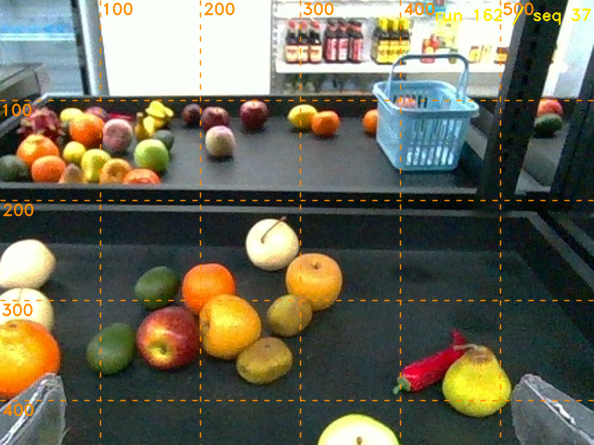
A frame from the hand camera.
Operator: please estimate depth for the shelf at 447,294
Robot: The distance between the lens and the shelf at 447,294 is 0.901 meters.
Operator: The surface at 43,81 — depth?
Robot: The estimated depth of the surface at 43,81 from the camera is 1.822 meters.
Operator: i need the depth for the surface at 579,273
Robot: From the viewpoint of this photo, the surface at 579,273 is 0.860 meters away.
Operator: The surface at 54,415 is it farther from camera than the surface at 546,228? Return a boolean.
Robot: False
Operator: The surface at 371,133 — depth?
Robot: In camera coordinates, the surface at 371,133 has a depth of 1.672 meters.
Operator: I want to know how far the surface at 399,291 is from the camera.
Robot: The camera is separated from the surface at 399,291 by 0.900 meters.
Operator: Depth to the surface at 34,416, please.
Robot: The distance from the camera to the surface at 34,416 is 0.080 meters.
